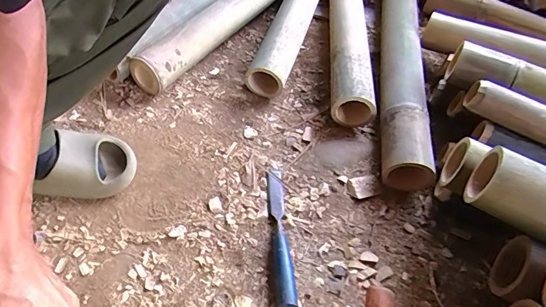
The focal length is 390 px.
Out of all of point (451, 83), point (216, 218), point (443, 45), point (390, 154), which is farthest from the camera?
point (443, 45)

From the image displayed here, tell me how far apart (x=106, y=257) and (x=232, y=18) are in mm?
546

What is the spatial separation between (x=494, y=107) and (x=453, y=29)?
0.287m

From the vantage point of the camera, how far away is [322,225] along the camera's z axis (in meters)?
0.610

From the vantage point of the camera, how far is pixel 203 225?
0.573 metres

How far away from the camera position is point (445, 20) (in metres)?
0.856

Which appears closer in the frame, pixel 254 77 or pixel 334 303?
pixel 334 303

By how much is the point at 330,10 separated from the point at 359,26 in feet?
0.435

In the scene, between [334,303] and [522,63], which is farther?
[522,63]

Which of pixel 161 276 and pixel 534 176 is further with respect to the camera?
pixel 161 276

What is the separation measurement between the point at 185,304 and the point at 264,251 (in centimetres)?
13.0

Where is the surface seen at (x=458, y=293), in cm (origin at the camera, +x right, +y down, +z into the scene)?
(25.7, 19.5, 58.7)

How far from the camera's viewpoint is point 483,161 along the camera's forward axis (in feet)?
1.729

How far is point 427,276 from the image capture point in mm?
596

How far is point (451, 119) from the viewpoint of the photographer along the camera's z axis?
810mm

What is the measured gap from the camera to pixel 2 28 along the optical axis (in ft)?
0.932

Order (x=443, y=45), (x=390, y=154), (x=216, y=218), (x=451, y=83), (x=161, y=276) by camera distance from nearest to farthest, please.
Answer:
(x=161, y=276) < (x=216, y=218) < (x=390, y=154) < (x=451, y=83) < (x=443, y=45)

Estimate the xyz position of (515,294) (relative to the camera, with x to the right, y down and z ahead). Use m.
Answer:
(0.287, 0.167, 0.508)

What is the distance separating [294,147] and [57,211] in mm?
391

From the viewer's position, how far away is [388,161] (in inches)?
25.59

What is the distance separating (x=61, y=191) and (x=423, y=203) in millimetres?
563

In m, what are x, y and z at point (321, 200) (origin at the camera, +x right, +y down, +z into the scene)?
(0.074, 0.074, 0.633)

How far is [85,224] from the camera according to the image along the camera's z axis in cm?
54.4
